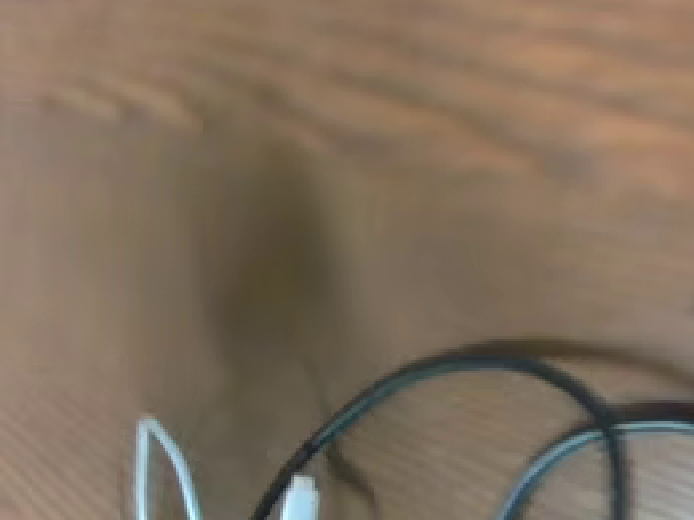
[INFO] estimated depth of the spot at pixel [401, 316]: 0.260m
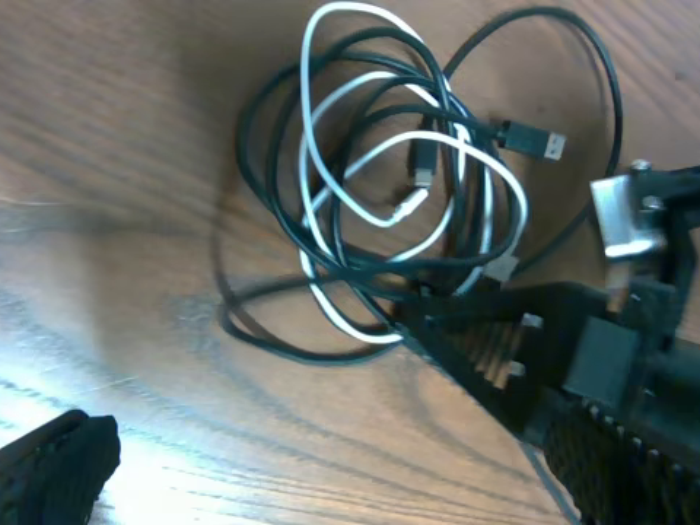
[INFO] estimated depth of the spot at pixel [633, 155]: 0.321m
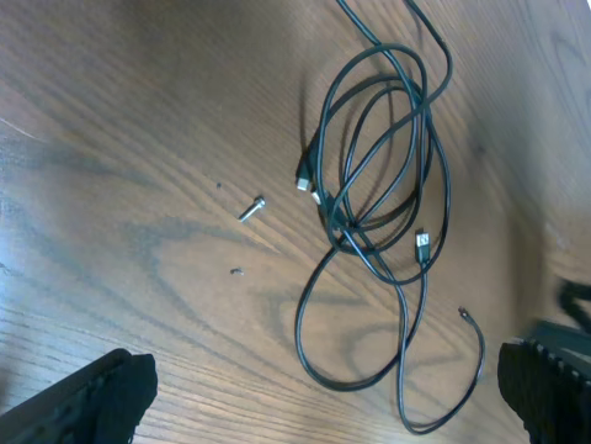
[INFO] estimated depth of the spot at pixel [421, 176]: 0.391m
